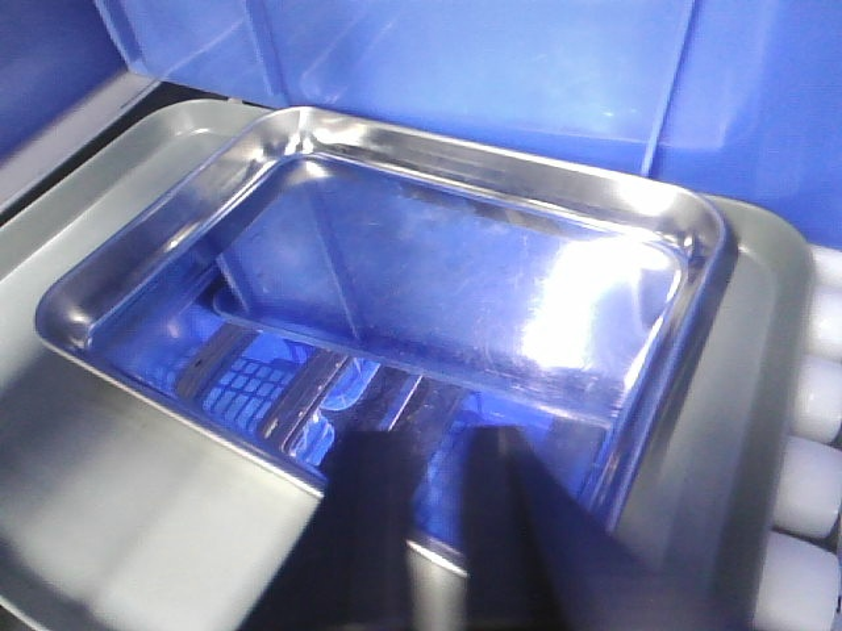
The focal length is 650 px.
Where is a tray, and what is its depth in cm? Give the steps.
Pixel: (349, 272)
Edge pixels: (169, 192), (662, 410)
Apparent size = sqrt((662 - 169)^2 + (410 - 192)^2) = 539 px
True size ≈ 24.1 cm
Distance from the camera = focal length * true size / apparent size = 650 * 24.1 / 539 = 29.1 cm
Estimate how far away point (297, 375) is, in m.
0.28
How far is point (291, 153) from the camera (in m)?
0.37
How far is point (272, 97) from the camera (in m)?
0.37
